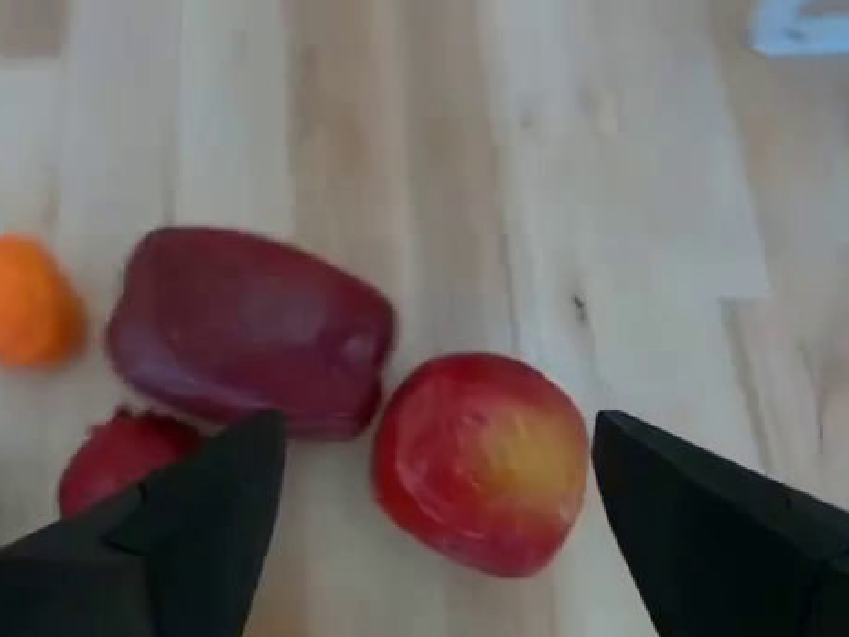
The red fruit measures 5.5 cm across.
